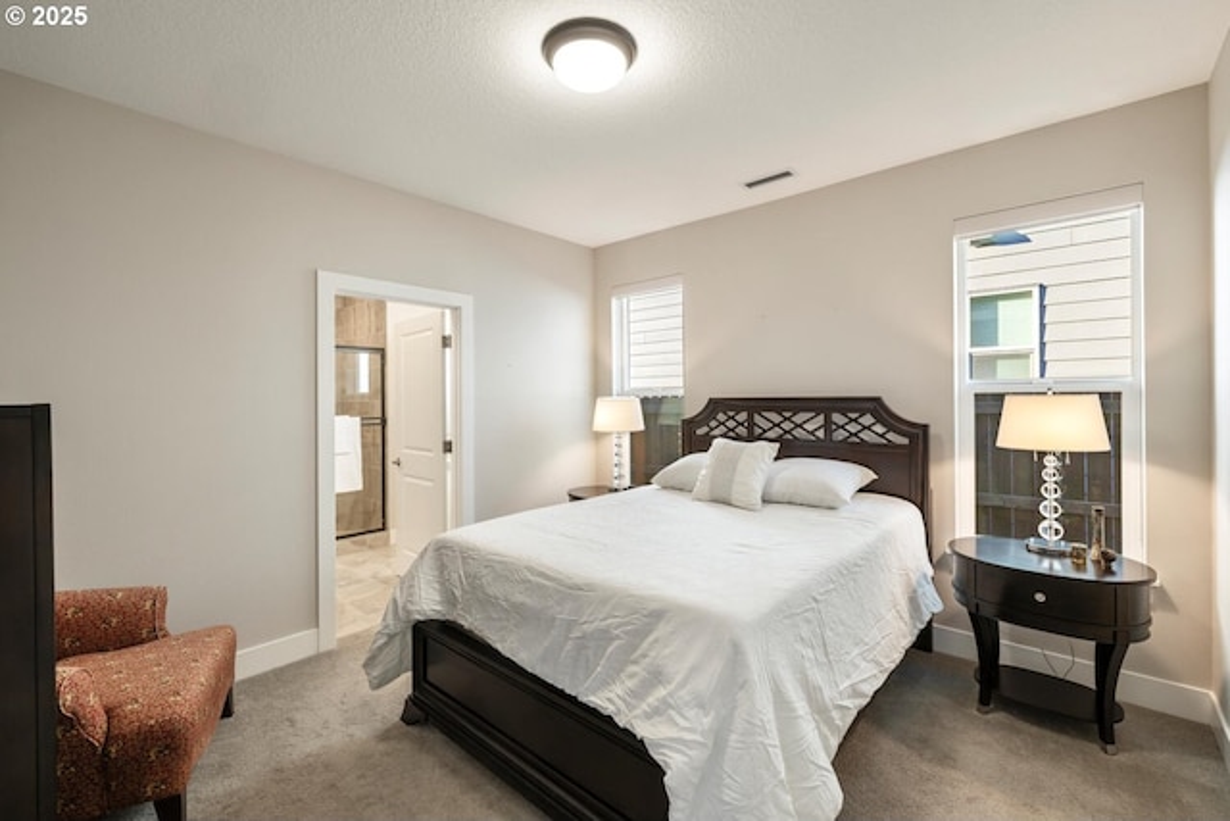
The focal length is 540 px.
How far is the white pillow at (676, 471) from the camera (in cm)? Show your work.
Endpoints: (651, 483), (706, 453)
Real size ~ 38.7 cm
Apparent size = sqrt((706 - 651)**2 + (483 - 453)**2) = 63 px
Distance from the camera = focal length * real size / apparent size = 540 * 38.7 / 63 = 331.7 cm
